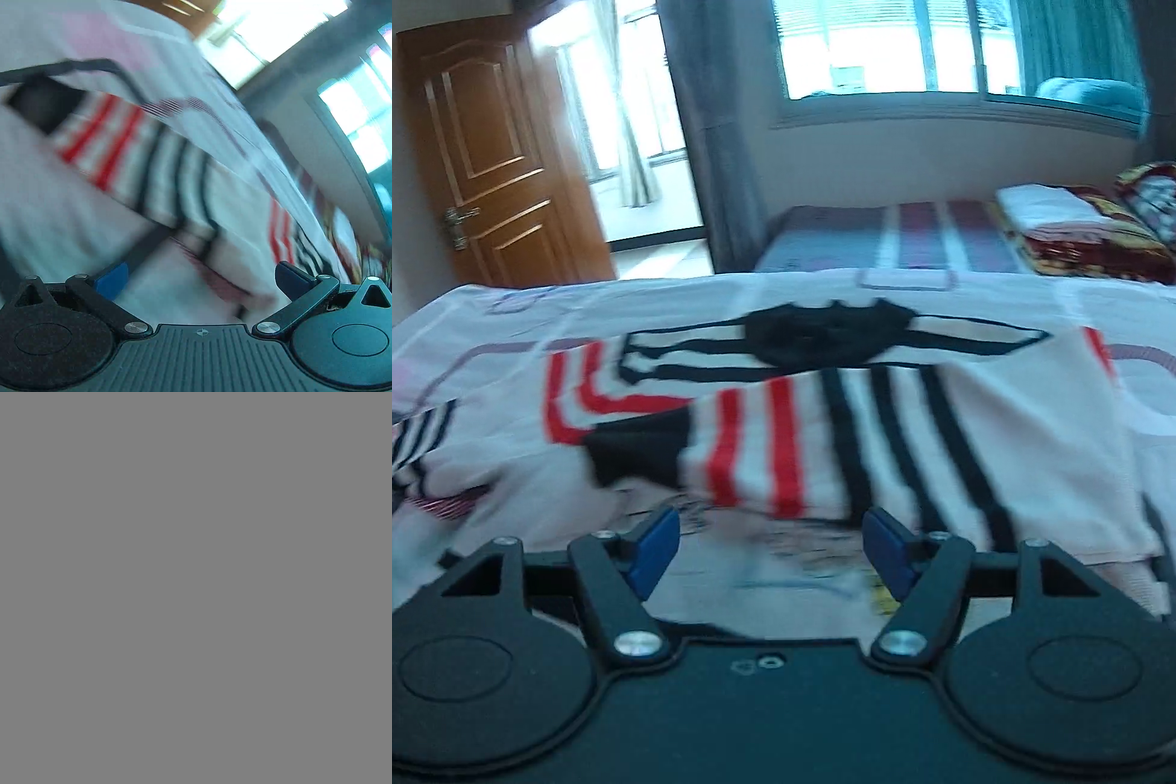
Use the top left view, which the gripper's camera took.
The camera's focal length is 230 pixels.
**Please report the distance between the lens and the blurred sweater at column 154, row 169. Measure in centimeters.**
Looks like 22.3 cm.

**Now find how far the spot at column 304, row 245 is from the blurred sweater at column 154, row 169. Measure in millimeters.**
Close to 298 mm.

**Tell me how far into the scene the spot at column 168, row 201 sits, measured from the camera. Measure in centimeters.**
About 21.6 cm from the camera.

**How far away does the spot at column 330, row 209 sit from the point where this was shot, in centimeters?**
The spot at column 330, row 209 sits about 160.8 cm away.

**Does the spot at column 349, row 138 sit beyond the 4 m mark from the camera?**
no

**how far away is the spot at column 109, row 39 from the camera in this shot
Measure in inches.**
That's 9.9 in.

